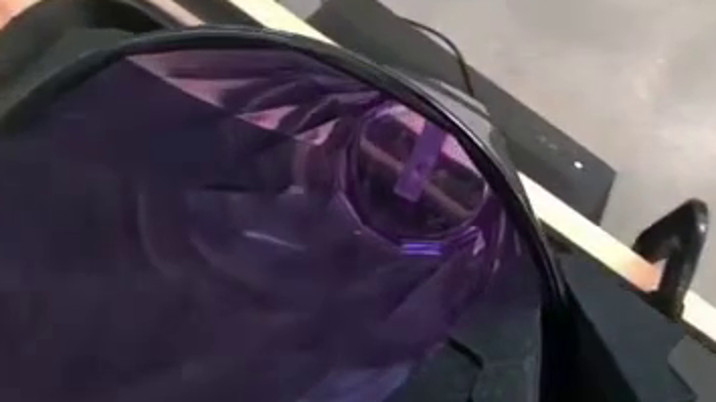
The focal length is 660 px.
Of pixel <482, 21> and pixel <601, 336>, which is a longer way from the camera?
pixel <482, 21>
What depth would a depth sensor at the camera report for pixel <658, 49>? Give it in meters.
1.35 metres
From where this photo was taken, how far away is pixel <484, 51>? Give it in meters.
1.39 metres
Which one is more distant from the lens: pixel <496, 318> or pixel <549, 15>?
pixel <549, 15>
